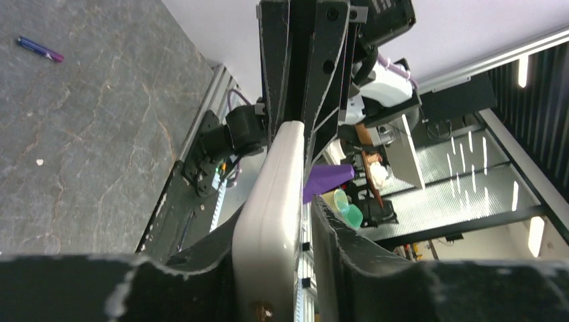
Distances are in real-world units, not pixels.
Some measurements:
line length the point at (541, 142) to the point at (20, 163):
463.1 cm
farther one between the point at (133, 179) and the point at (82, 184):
the point at (133, 179)
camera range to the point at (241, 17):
70.0 cm
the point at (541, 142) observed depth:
347.9 cm
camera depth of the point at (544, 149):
346.3 cm
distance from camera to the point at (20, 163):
29.4 cm
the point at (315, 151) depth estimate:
21.7 cm
